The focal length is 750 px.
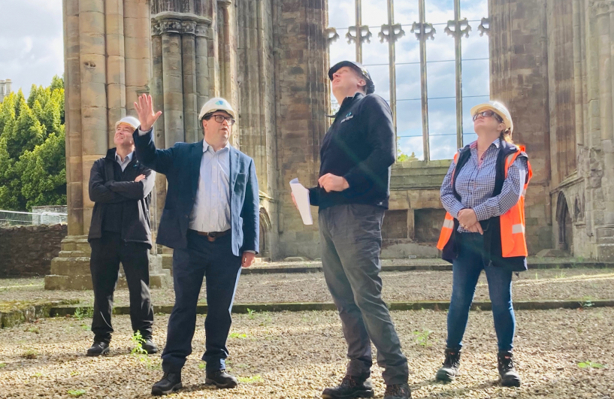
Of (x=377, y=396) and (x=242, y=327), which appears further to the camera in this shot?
(x=242, y=327)

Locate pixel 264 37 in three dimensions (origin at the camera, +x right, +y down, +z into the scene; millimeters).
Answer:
(-1170, -4491, 20789)

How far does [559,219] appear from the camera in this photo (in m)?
18.9

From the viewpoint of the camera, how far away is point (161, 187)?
13.1 m

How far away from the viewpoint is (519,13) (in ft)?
68.8

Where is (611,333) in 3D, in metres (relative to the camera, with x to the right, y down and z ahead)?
(2.10, 0.92, 5.16)

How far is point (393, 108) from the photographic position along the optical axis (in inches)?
885

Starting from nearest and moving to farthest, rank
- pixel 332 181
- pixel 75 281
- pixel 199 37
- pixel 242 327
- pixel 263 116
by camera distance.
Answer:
pixel 332 181
pixel 242 327
pixel 75 281
pixel 199 37
pixel 263 116

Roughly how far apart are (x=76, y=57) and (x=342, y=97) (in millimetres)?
7308

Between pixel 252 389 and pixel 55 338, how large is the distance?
95.1 inches

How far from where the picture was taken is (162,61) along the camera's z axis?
13.5 meters

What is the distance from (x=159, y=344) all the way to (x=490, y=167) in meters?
2.52

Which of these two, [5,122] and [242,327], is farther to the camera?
[5,122]

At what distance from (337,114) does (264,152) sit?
1676cm

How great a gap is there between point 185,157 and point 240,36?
16.9 m

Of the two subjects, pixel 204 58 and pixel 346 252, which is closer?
pixel 346 252

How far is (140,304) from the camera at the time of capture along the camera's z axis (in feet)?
15.1

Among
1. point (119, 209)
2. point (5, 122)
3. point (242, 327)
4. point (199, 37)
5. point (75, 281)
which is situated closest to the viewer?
point (119, 209)

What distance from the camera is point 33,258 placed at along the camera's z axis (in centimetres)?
1456

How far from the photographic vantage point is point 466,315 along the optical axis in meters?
3.74

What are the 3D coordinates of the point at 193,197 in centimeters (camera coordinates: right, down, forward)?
(-55, -1, 363)

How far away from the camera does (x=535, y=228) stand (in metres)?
20.0

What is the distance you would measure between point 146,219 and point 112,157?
0.50 m
